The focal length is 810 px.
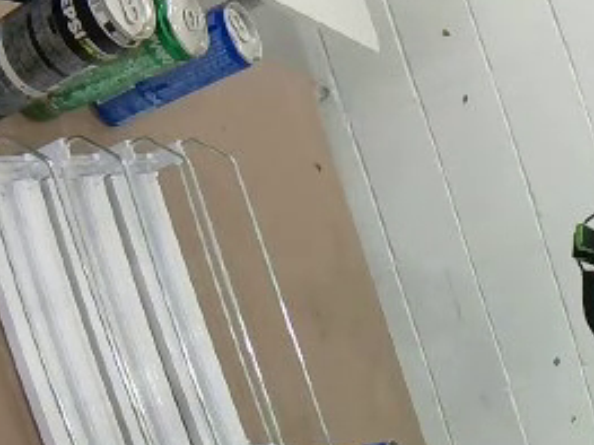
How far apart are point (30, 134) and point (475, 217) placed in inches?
60.89

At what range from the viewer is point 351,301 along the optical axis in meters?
1.020

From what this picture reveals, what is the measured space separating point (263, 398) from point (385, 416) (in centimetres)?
30.6

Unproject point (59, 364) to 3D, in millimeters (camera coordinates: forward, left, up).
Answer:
(508, 155, -86)

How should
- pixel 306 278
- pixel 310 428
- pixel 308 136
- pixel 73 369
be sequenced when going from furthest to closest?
pixel 308 136 > pixel 306 278 > pixel 310 428 > pixel 73 369

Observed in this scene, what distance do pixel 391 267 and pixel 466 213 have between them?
0.783 feet

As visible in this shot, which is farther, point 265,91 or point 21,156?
point 265,91

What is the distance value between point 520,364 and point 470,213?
400mm

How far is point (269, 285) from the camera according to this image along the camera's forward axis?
0.829 metres

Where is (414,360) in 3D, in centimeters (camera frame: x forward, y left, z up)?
(206.4, -30.1, -35.3)

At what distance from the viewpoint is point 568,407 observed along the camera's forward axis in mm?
1910

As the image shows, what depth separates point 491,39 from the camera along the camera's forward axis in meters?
1.924

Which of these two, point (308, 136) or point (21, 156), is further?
point (308, 136)

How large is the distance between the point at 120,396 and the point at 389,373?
22.63 inches

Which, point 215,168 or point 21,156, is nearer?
point 21,156

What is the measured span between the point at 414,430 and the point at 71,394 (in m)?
0.667

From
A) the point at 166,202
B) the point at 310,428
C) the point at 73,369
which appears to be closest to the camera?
the point at 73,369

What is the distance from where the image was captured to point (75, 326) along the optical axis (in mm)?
529

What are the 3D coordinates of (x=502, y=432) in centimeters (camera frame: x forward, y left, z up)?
(197.9, -52.1, -53.2)

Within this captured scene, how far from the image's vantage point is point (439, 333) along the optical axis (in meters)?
2.033

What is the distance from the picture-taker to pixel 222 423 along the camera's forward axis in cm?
65.1

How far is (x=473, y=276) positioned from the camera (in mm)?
1986

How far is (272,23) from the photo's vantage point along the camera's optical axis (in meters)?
2.130
